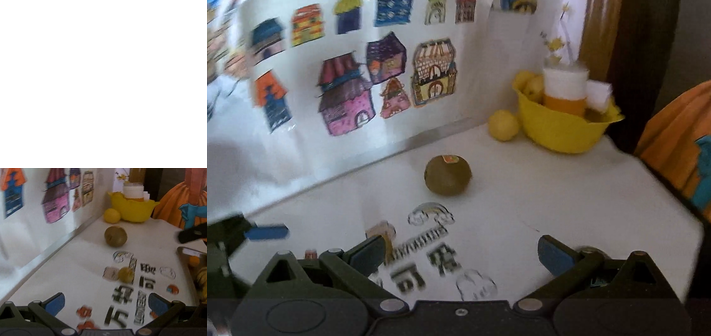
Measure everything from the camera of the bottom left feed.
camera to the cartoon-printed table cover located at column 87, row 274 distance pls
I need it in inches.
approximately 9.4in
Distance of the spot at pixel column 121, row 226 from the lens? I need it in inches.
approximately 18.2in
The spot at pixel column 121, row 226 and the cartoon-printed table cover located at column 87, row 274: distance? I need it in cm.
approximately 27.5cm
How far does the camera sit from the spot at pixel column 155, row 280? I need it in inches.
approximately 9.6in
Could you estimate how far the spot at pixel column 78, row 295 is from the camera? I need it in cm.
approximately 19.5cm
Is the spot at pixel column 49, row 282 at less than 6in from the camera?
nope
